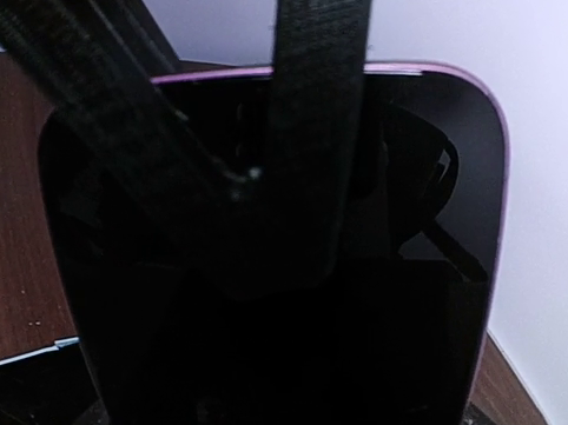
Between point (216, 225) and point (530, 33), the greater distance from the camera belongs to point (530, 33).
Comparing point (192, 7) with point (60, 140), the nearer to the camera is point (60, 140).
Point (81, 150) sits 5 centimetres from the camera.
